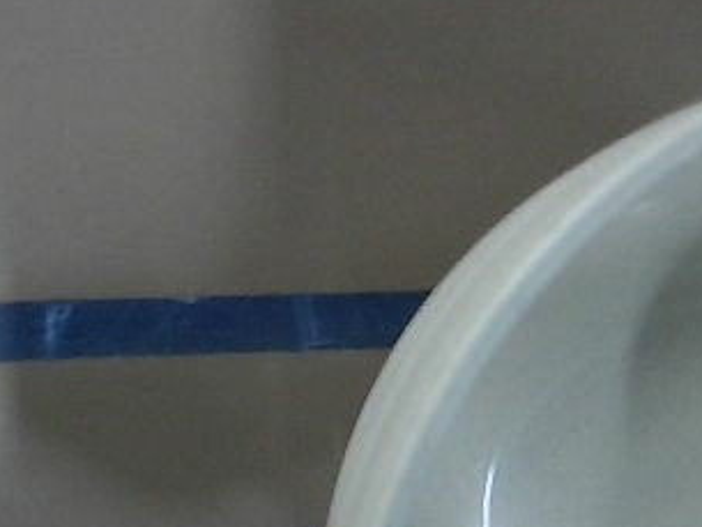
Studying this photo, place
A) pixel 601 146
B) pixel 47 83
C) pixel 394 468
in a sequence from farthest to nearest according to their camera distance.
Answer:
pixel 601 146, pixel 47 83, pixel 394 468

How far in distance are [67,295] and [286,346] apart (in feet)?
0.124

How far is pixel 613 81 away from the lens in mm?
186

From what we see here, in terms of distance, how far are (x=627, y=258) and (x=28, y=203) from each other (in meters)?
0.095

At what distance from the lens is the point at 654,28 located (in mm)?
185

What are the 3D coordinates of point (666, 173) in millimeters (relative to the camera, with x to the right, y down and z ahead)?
(45, -13, 158)

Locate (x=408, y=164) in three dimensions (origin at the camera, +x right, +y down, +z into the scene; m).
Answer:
(0.010, -0.017, 0.181)

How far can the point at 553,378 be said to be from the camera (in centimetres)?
17.7

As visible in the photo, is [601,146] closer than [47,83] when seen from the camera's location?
No

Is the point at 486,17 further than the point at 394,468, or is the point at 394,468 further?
the point at 486,17

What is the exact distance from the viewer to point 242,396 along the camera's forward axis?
18.1cm

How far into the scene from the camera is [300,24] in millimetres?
173

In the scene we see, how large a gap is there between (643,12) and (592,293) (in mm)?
50

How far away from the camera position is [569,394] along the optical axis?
0.178m

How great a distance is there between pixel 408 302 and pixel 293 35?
49 mm

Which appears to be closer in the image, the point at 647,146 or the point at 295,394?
the point at 647,146

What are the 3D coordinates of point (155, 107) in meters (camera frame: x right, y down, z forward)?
(-0.032, -0.025, 0.171)

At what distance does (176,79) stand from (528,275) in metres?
0.066

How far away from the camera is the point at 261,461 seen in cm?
18.4

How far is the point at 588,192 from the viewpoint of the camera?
0.484 feet

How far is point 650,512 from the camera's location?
0.594 ft

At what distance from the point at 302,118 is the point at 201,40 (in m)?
0.021

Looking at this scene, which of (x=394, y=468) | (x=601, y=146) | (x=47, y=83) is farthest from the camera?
(x=601, y=146)
